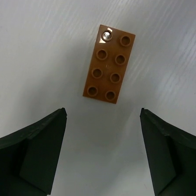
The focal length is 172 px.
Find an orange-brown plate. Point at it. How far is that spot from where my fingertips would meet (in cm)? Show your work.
Where the fingertips would meet: at (102, 112), depth ≈ 14.9 cm
Orange-brown plate: at (109, 64), depth ≈ 14.9 cm
Ahead = object depth - fingertip depth = 14.9 - 14.9 = 0.0 cm
Right of the fingertips ≈ 0.6 cm
Down from the fingertips ≈ -4.2 cm
Total distance = √(ahead² + right² + down²) = √(0.0² + 0.6² + (-4.2)²) = 4.2 cm
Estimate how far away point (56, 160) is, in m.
0.123
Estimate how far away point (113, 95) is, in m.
0.155
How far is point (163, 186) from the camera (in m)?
0.090
